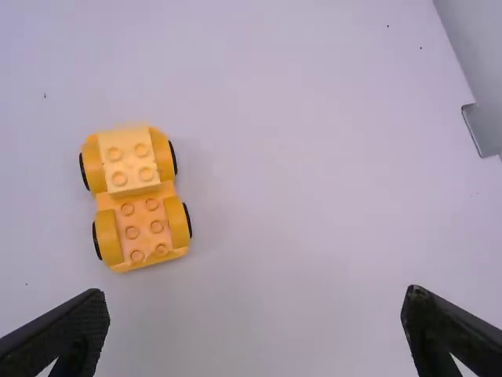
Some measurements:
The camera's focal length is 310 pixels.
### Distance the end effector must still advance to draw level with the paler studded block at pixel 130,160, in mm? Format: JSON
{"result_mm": 111}

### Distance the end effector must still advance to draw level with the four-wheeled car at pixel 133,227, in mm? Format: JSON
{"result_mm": 99}

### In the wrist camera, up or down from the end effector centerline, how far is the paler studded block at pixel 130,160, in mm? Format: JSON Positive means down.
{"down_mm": -7}

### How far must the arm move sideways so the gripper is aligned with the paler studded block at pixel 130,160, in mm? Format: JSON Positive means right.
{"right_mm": -77}

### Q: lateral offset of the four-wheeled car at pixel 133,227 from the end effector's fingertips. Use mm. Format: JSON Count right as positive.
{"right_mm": -78}

